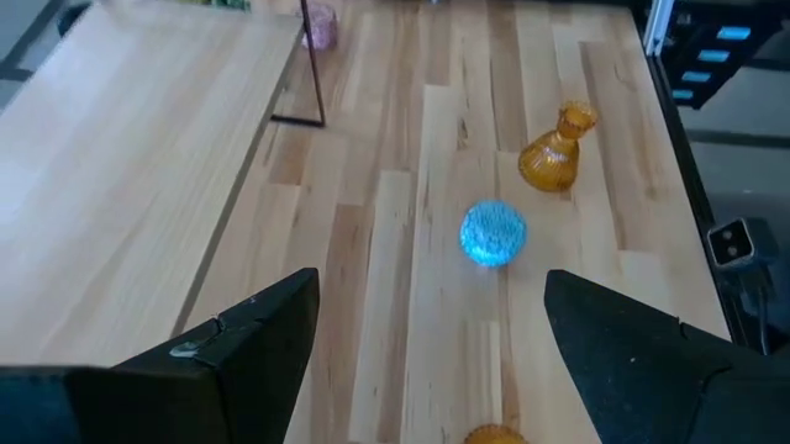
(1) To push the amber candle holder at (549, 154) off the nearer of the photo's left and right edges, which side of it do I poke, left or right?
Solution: left
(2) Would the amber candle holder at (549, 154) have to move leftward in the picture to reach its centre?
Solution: yes
